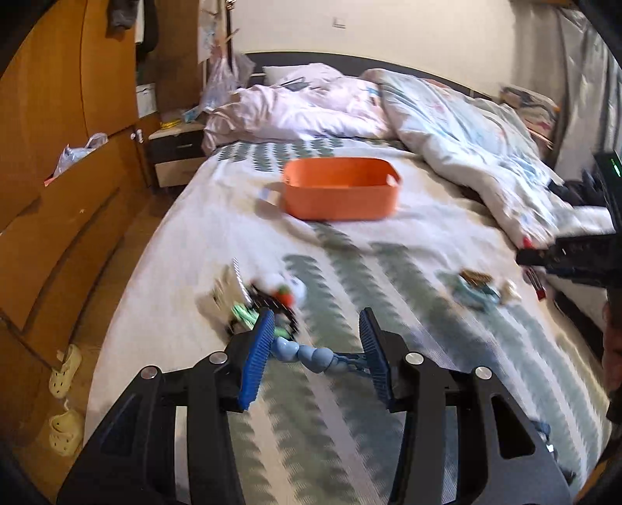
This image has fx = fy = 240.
[request] From this vantage point, how far off is the spot at pixel (255, 402)?
[reply] around 17.8 centimeters
[request] Out of the spot at pixel (314, 232) and the spot at pixel (262, 78), which is closer in?
[reply] the spot at pixel (314, 232)
[request] The spot at pixel (375, 175) — depth?
[reply] around 46.3 centimeters
[request] Determine whether the spot at pixel (185, 209) is positioned farther from the camera than the spot at pixel (266, 455).
[reply] yes
[request] For the log: distance between the spot at pixel (255, 402) and the spot at pixel (314, 232)?
[reply] around 24.8 centimeters
[request] What distance is there between the spot at pixel (262, 78) and the spot at pixel (110, 230)?
[reply] around 118.6 centimeters
[request] Can you tell how far the spot at pixel (110, 230) is from the camera?
[reply] around 76.5 centimeters
